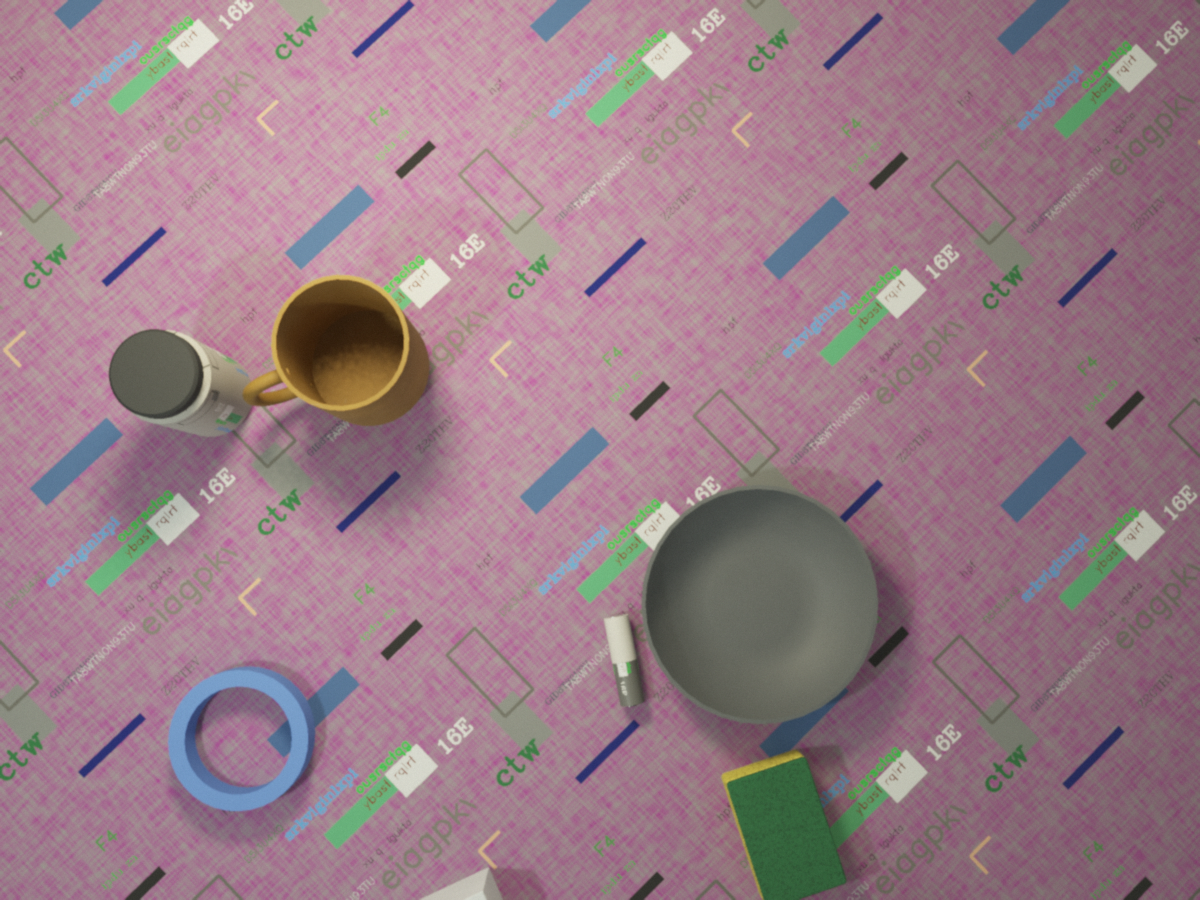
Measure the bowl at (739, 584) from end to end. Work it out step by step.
Actual size ~ 16.9 cm
Opposite edges: (675, 520), (843, 687)
Size in the image = sqrt((843 - 675)**2 + (687 - 520)**2) = 237 px
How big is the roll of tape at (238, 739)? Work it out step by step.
Actual size ~ 10.4 cm
Opposite edges: (175, 772), (308, 705)
Size in the image = sqrt((308 - 175)**2 + (772 - 705)**2) = 149 px
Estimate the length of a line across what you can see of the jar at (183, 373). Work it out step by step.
Actual size ~ 6.1 cm
Opposite edges: (169, 427), (192, 339)
Size in the image = sqrt((192 - 169)**2 + (427 - 339)**2) = 91 px
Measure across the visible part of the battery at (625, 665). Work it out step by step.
Actual size ~ 6.6 cm
Opposite edges: (615, 615), (633, 705)
Size in the image = sqrt((633 - 615)**2 + (705 - 615)**2) = 92 px
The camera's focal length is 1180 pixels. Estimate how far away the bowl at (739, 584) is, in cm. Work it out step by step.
Depth = focal length * actual size / size in the image = 1180 * 16.9 / 237 = 84.1 cm
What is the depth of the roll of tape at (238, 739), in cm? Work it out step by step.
Depth = focal length * actual size / size in the image = 1180 * 10.4 / 149 = 82.4 cm
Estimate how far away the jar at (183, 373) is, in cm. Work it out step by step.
Depth = focal length * actual size / size in the image = 1180 * 6.1 / 91 = 79.1 cm
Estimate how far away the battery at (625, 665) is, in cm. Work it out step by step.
Depth = focal length * actual size / size in the image = 1180 * 6.6 / 92 = 84.7 cm
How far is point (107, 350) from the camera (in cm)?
88.5
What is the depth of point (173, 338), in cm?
75.7
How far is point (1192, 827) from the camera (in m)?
0.879
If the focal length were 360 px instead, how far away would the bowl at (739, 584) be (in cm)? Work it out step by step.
Depth = focal length * actual size / size in the image = 360 * 16.9 / 237 = 25.7 cm
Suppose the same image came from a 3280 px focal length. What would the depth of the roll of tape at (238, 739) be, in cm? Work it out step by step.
Depth = focal length * actual size / size in the image = 3280 * 10.4 / 149 = 228.9 cm
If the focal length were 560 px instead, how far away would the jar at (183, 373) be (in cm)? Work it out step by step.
Depth = focal length * actual size / size in the image = 560 * 6.1 / 91 = 37.5 cm
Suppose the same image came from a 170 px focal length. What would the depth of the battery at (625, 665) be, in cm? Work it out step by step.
Depth = focal length * actual size / size in the image = 170 * 6.6 / 92 = 12.2 cm
